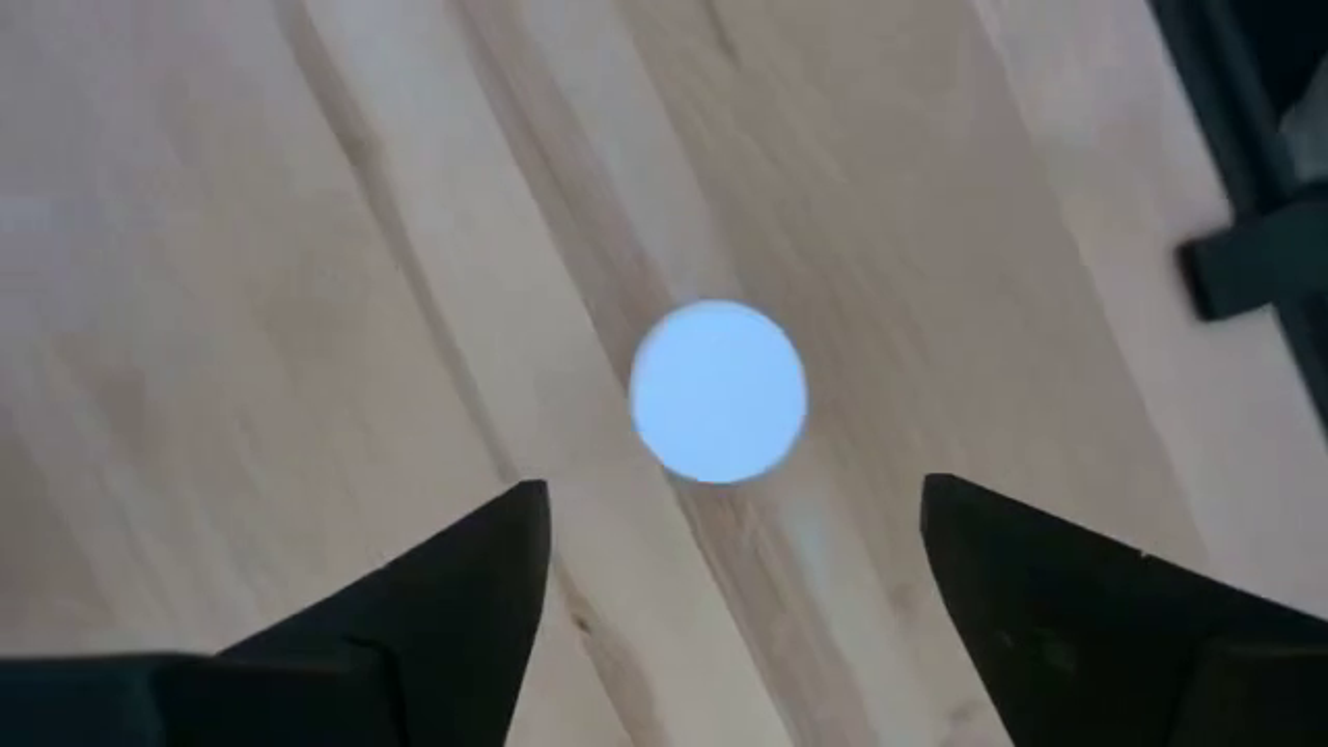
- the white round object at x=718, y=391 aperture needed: 36 mm
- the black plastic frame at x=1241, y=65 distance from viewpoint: 195 mm
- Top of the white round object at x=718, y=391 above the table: 72 mm
